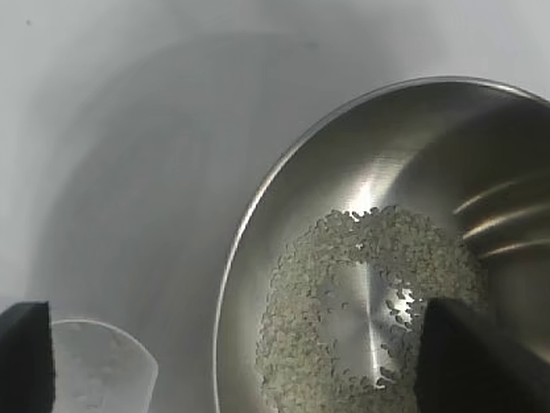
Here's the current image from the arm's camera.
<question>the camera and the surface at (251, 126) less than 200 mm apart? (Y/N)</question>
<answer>N</answer>
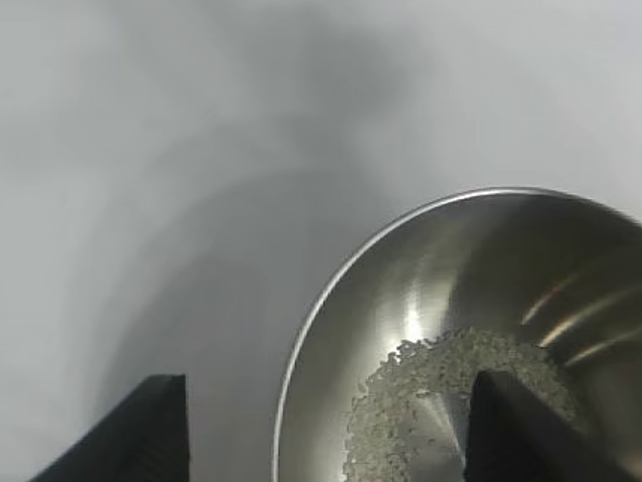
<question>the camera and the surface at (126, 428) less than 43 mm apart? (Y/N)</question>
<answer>N</answer>
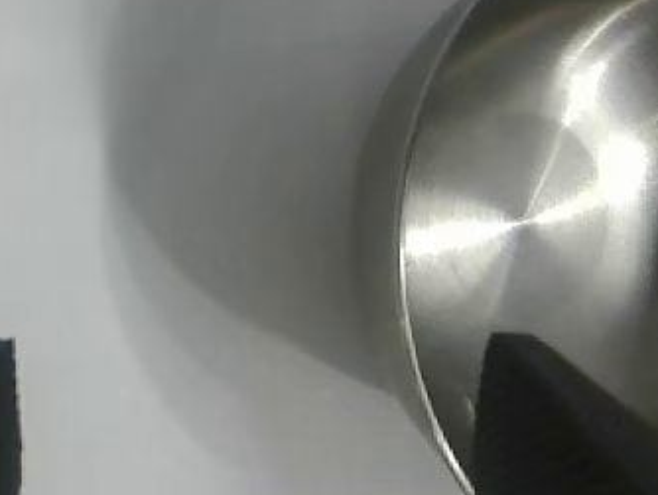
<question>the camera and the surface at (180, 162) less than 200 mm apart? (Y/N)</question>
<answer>N</answer>
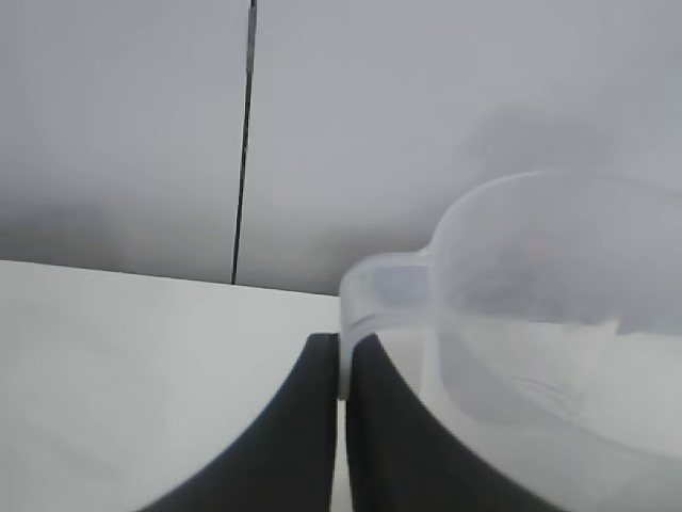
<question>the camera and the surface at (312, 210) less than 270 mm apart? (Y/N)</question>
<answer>N</answer>
